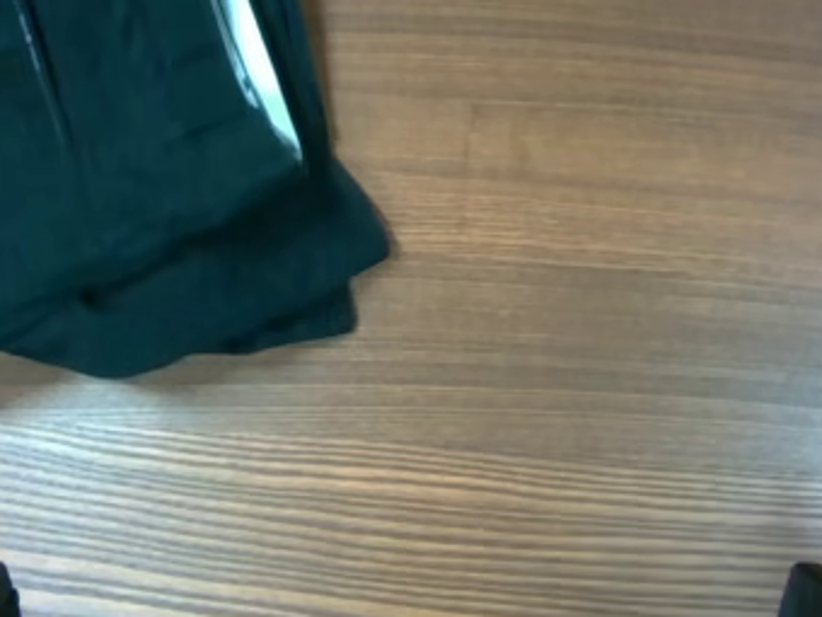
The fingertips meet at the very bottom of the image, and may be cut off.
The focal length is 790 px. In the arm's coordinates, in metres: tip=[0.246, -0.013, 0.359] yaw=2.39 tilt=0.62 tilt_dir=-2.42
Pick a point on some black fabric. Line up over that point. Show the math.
Black fabric: at (78, 218)
Going straight down, the gripper lands at: (354, 486)
Error right in the picture ≈ -0.145 m
Error up in the picture ≈ 0.136 m
Picture right, in the arm's axes = (cos(yaw), sin(yaw)) = (cos(2.39), sin(2.39)) = (-0.731, 0.683)
Picture up, in the arm's axes = (-sin(yaw), cos(yaw)) = (-0.683, -0.731)
Move = error right × picture right + error up × picture up = -0.145 × (-0.731, 0.683) + 0.136 × (-0.683, -0.731) = (0.013, -0.198) m
Goal = tip + move = (0.246, -0.013) + (0.013, -0.198) = (0.259, -0.211) m
Length of the move = √(0.013² + (-0.198)²) = 0.198 m
Already lined up (within 0.02 m)? 0.198 ≥ 0.02, so no
